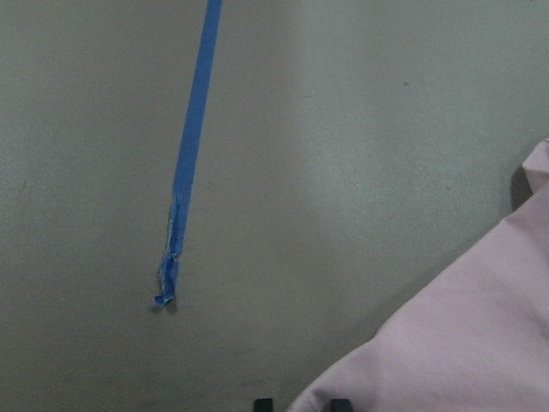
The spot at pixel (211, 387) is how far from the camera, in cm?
It's about 16.3 centimeters away.
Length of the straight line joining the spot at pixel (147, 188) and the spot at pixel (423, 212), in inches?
I get 5.5 inches.
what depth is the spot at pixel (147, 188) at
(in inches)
Around 8.0 inches.
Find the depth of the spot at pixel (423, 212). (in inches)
Around 7.9 inches.
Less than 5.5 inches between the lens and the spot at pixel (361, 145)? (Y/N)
N.
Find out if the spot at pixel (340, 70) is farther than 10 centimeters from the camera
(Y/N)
Y.
